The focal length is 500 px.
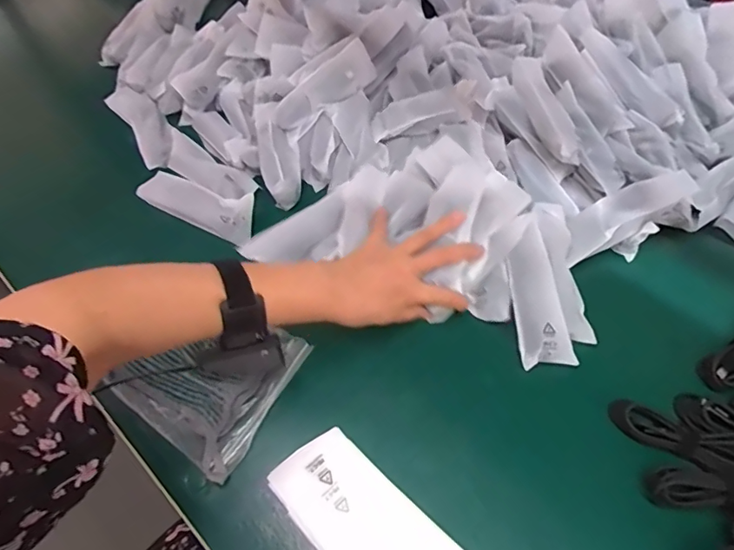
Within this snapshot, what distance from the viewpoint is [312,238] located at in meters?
0.55

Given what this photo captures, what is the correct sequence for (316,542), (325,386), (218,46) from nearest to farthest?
1. (316,542)
2. (325,386)
3. (218,46)

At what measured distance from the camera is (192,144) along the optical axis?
64.8 cm

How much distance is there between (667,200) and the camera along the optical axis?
50.5 cm

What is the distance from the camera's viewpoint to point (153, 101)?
28.19 inches

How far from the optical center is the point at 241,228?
0.57 metres

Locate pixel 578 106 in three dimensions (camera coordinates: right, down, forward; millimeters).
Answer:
(251, -200, 589)

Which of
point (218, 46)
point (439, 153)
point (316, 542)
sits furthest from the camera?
point (218, 46)

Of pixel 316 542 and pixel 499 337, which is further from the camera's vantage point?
pixel 499 337

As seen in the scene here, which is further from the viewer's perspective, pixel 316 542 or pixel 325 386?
pixel 325 386

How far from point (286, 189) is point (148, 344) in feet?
0.91

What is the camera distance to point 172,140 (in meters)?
0.65

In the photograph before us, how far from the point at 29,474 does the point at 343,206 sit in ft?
1.24

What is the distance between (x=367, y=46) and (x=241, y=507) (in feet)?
1.77

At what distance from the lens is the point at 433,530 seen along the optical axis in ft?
1.32

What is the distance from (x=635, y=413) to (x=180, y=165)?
1.920ft

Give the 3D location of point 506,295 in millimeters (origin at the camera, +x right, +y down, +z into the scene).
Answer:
(140, 20, 498)

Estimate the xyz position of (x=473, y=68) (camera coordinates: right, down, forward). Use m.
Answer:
(0.129, -0.249, 0.601)

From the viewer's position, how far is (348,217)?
55.7cm

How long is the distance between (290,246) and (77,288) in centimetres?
23.4

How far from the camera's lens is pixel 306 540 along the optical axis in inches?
16.12

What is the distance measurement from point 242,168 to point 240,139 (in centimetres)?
3.6

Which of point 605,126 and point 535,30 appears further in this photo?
point 535,30
